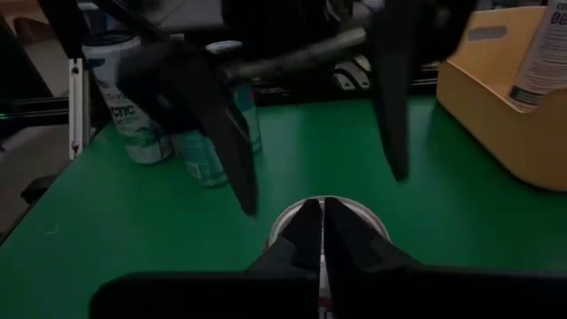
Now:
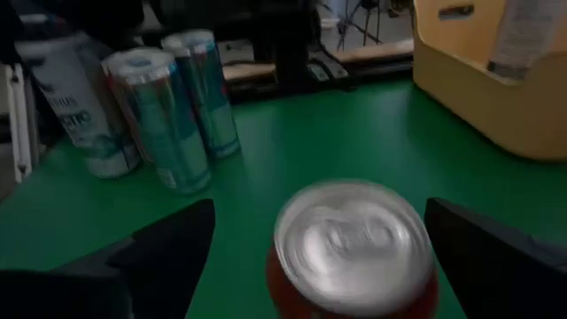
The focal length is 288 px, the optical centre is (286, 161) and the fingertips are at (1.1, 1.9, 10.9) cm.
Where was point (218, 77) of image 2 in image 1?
[248, 84]
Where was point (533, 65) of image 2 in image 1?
[542, 98]
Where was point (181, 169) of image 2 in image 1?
[207, 163]
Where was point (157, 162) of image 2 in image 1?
[187, 155]
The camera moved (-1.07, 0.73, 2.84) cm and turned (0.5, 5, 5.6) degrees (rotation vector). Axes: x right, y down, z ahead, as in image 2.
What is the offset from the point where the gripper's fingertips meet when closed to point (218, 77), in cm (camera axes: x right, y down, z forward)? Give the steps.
Same point in image 1: (248, 84)
Lens distortion: small
Without the rotation = (248, 84) rotated by (-0.5, -5, -5.6) degrees = (215, 91)
Disparity in y = 91 − 77 = 14 px
Pixels from centre = 91 − 161 = -70 px
Depth = (focal length × move down − pixels from centre × move ahead) ÷ disparity = (288 × 0.73 − (-70) × 2.84) ÷ 14 = (210.24 − (-198.8)) ÷ 14 = 409.04 ÷ 14 = 29.2 cm
Right of the camera = (x − centre x) × depth ÷ focal length = (218 − 286) × 29.2 ÷ 288 = -6.9 cm
Down from the camera = (y − centre y) × depth ÷ focal length = (77 − 161) × 29.2 ÷ 288 = -8.5 cm
From the fingertips = (right, down, depth) − fingertips = (-6.9, -8.5, 29.2) − (1.1, 1.9, 10.9) = (-8.0, -10.4, 18.3) cm
Between the fingers? no
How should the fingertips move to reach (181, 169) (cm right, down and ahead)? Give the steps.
Same point in image 1: (207, 163)
Lens distortion: small
Without the rotation = (207, 163) rotated by (-0.5, -5, -5.6) degrees = (180, 175)
Disparity in y = 175 − 169 = 6 px, too small to triangulate
Depth by eye ≈ 28.3 cm
Right of the camera = (x − centre x) × depth ÷ focal length = (181 − 286) × 28.3 ÷ 288 = -10.3 cm
Down from the camera = (y − centre y) × depth ÷ focal length = (169 − 161) × 28.3 ÷ 288 = 0.8 cm
From the fingertips = (right, down, depth) − fingertips = (-10.3, 0.8, 28.3) − (1.1, 1.9, 10.9) = (-11.4, -1.1, 17.4) cm
Between the fingers? no
